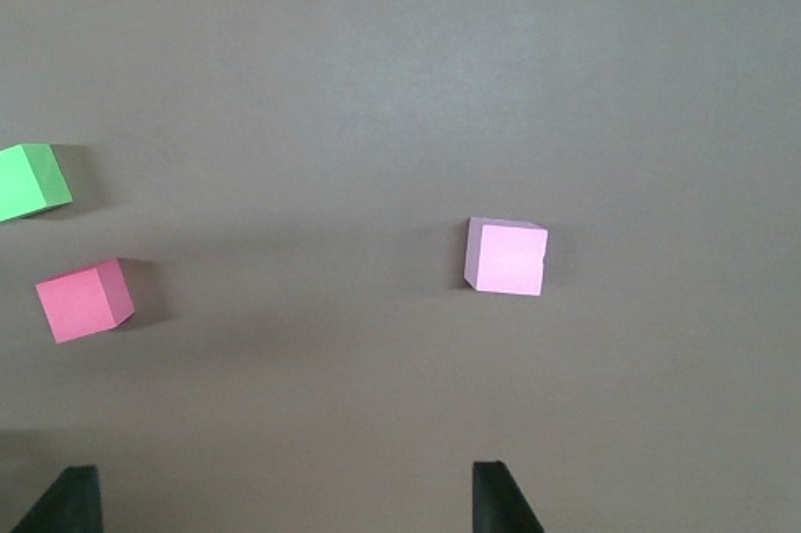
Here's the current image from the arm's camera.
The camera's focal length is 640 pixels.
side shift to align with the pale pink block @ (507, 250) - Right 6.8 inches.
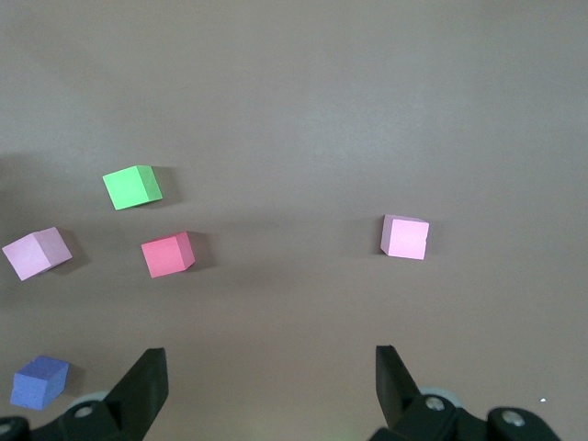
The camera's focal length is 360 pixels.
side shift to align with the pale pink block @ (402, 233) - Right 7.3 inches.
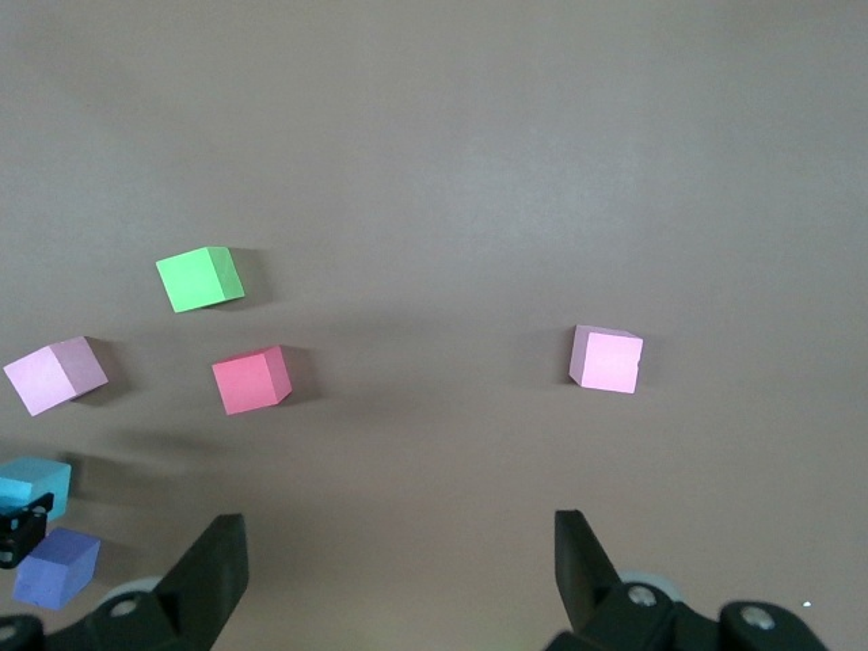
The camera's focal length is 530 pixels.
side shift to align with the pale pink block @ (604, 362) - Right 7.7 inches.
